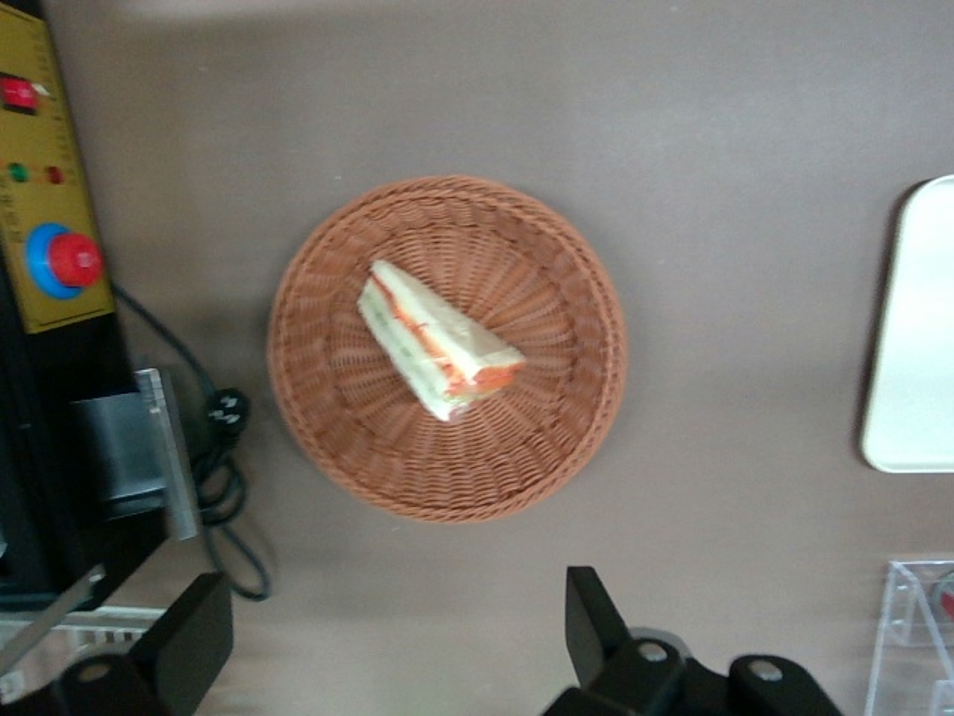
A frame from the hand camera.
true width of the round reddish-brown wicker basket ... 29.8 centimetres
nearest pick (the round reddish-brown wicker basket, the sandwich) ... The sandwich
depth of the red button ... 47.2 centimetres
the beige tray depth ... 50.8 centimetres
